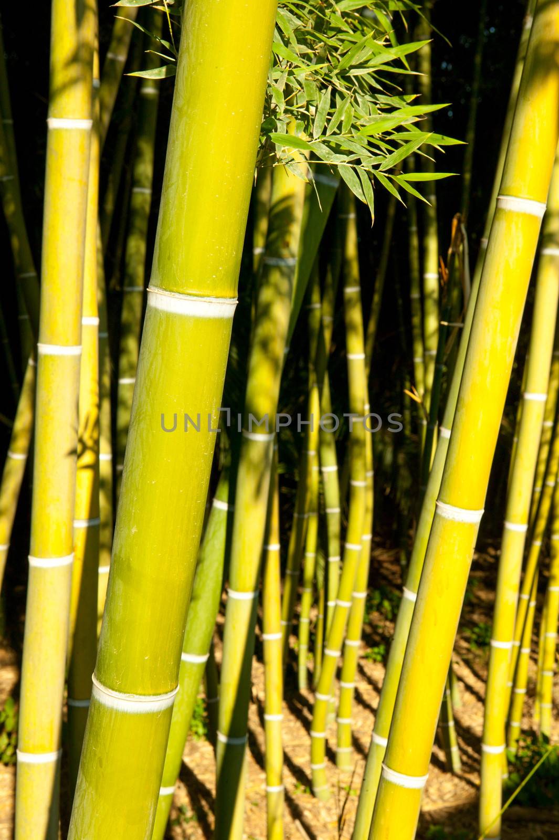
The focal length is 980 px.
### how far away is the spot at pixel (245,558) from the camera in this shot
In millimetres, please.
About 2045 mm

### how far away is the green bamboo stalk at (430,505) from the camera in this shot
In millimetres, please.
About 1895 mm

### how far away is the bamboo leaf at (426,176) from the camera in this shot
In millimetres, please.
About 1567 mm

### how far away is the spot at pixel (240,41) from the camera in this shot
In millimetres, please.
About 1236 mm

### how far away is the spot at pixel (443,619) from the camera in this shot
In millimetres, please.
About 1558 mm

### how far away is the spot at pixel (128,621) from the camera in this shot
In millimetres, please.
About 1354 mm

